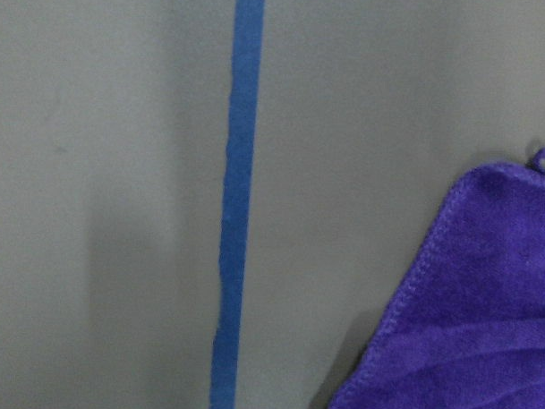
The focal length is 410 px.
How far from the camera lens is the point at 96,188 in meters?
0.15

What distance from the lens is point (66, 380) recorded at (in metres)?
0.16

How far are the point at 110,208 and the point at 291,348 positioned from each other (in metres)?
0.09

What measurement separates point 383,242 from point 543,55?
93mm

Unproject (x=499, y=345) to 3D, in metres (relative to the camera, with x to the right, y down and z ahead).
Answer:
(0.092, 0.057, 0.167)

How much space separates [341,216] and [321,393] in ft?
0.24

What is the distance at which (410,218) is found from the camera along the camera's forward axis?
161 millimetres

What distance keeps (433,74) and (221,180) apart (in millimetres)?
88

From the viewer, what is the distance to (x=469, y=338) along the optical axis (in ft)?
0.55

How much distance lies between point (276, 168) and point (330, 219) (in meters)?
0.03

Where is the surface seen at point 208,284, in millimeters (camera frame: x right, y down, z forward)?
(-24, 30, 159)

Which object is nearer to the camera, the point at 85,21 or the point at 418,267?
the point at 85,21

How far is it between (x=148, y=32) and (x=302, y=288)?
0.11 metres

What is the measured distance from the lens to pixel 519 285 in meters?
0.17

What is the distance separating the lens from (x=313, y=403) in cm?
16.9

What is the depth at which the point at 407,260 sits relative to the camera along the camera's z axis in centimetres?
16.4

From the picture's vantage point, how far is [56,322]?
6.15 inches

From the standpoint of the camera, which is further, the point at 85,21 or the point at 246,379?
the point at 246,379

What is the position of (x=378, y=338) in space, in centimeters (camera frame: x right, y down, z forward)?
(4.2, 5.3, 16.5)

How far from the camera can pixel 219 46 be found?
14.6 centimetres
